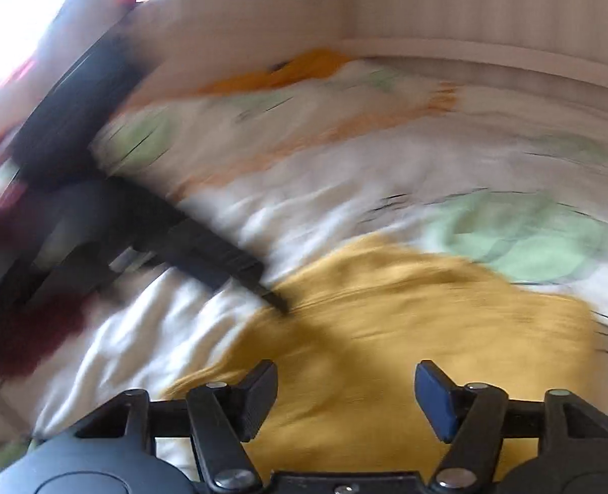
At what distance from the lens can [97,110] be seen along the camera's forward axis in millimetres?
132

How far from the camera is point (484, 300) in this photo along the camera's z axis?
0.231m

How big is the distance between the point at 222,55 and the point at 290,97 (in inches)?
14.53

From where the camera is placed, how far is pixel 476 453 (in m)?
0.057

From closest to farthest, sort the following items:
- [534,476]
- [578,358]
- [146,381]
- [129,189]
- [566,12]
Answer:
1. [534,476]
2. [129,189]
3. [578,358]
4. [146,381]
5. [566,12]

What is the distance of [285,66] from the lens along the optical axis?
3.739 ft

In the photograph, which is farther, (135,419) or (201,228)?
(201,228)

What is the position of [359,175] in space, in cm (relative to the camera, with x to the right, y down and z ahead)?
(8.0, -10.5, 54.0)

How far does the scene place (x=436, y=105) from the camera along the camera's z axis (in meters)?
1.033

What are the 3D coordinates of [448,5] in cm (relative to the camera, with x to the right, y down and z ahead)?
(45.1, -83.0, 101.1)

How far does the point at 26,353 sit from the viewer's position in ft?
0.454

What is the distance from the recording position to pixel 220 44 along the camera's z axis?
1004mm

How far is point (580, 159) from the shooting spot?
61.9 cm

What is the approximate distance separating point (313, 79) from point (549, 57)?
0.741 meters

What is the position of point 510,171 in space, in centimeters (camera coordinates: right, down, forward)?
(34.4, -13.5, 55.9)

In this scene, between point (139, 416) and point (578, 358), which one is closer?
point (139, 416)

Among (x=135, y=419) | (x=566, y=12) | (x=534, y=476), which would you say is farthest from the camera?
(x=566, y=12)

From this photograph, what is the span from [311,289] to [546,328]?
15.5 cm

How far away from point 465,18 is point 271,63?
25.84 inches

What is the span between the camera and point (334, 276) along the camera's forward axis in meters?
0.260

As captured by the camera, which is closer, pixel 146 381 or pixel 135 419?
pixel 135 419

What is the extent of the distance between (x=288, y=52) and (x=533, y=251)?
112.0cm

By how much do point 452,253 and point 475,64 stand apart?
1.001 metres
